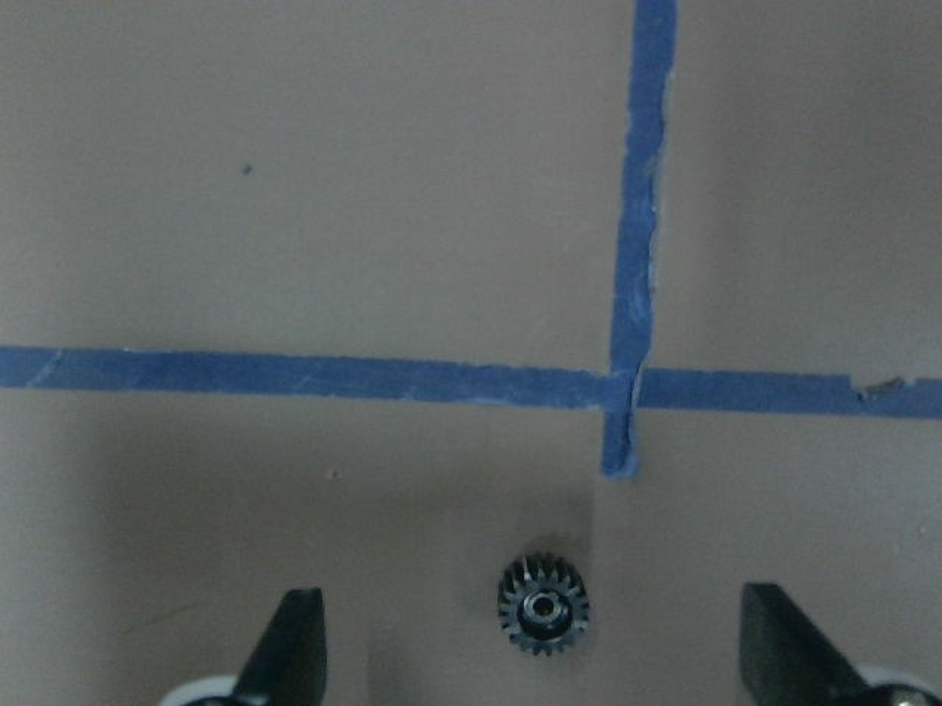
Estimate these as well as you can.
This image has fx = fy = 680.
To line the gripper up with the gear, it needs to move 0.4 centimeters right.
